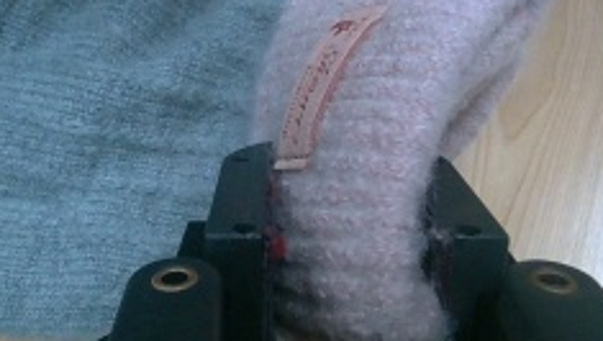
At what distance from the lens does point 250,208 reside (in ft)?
0.269

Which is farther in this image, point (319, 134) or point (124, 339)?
point (319, 134)

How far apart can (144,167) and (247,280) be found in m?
0.047

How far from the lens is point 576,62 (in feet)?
0.816

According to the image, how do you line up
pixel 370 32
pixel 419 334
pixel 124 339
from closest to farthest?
pixel 124 339, pixel 419 334, pixel 370 32

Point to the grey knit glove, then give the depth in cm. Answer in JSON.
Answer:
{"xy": [55, 108], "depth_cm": 10.7}

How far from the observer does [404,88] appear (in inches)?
3.69

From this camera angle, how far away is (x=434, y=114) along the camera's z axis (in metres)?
0.092

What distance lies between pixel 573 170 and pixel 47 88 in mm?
202

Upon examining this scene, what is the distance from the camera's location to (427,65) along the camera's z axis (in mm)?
95

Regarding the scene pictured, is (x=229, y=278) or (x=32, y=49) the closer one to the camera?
(x=229, y=278)

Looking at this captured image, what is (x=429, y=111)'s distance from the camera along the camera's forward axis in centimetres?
9.2

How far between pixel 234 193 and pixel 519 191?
0.577ft

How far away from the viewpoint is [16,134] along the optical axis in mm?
111

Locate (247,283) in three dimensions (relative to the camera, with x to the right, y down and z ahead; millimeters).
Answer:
(-7, 16, 76)

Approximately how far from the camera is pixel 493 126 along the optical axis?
9.67 inches

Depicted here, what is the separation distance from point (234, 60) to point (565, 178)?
0.525ft

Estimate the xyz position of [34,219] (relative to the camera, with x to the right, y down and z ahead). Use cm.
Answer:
(-5.4, 1.0, 10.9)
